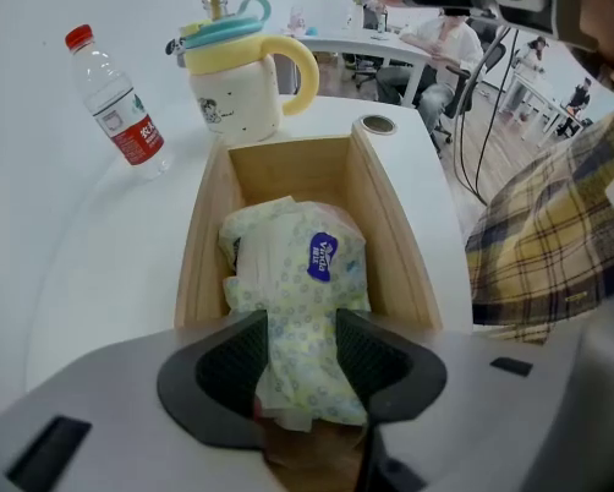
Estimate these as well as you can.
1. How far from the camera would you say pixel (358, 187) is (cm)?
14 cm.
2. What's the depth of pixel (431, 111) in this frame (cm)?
78 cm.
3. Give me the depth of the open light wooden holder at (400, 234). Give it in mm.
90 mm.
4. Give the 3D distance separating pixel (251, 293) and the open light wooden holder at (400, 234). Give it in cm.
10 cm.
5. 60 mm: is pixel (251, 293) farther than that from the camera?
Yep.
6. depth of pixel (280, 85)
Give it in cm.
123 cm.
